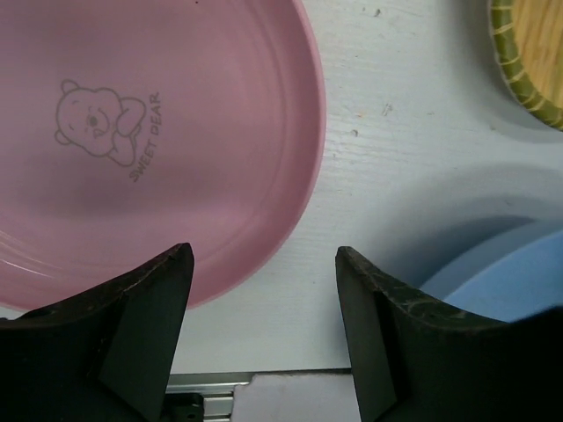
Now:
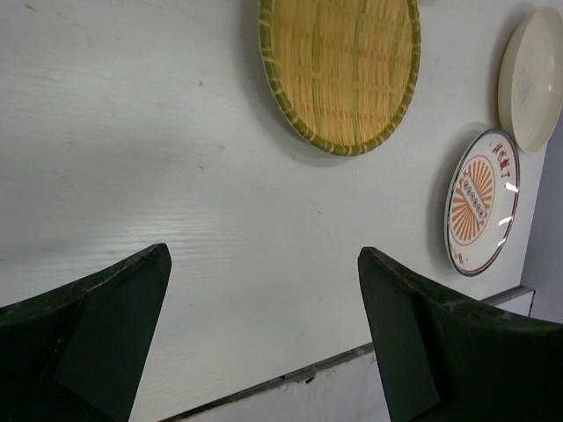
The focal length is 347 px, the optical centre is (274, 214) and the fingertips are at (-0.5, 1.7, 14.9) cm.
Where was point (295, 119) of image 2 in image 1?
[517, 75]
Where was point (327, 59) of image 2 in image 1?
out of view
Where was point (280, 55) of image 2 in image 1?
out of view
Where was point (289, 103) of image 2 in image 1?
[516, 50]
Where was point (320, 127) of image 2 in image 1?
[557, 88]
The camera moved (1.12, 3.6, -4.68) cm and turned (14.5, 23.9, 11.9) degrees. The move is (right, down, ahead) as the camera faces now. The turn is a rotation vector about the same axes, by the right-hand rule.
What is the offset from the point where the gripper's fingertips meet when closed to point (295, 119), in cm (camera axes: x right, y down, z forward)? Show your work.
Match in image 1: (517, 75)
Lens distortion: small
Corrected for the turn = (517, 75) rotated by (-14.5, -23.9, -11.9) degrees = (316, 159)
Parallax in y = 159 - 119 = 40 px
Pixels from centre = 159 - 214 = -55 px
Depth = (focal length * move down - pixels from centre * move ahead) / parallax = (347 * 3.6 - (-55) * (-4.68)) / 40 = (1249.2 - 257.4) / 40 = 991.8 / 40 = 24.8 cm
Right of the camera = (x - centre x) * depth / focal length = (295 - 274) * 24.8 / 347 = 1.5 cm
Down from the camera = (y - centre y) * depth / focal length = (119 - 214) * 24.8 / 347 = -6.8 cm
From the fingertips = (right, down, depth) - fingertips = (1.5, -6.8, 24.8) - (-0.5, 1.7, 14.9) = (2.0, -8.5, 9.9) cm
Between the fingers? no
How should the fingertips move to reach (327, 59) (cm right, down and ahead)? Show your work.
Match in image 1: out of view, so can't triangulate
Depth ≈ 27.6 cm
Right of the camera ≈ 4.2 cm
Down from the camera ≈ -12.5 cm
From the fingertips = (right, down, depth) - fingertips = (4.2, -12.5, 27.6) - (-0.5, 1.7, 14.9) = (4.7, -14.2, 12.7) cm
Between the fingers? no
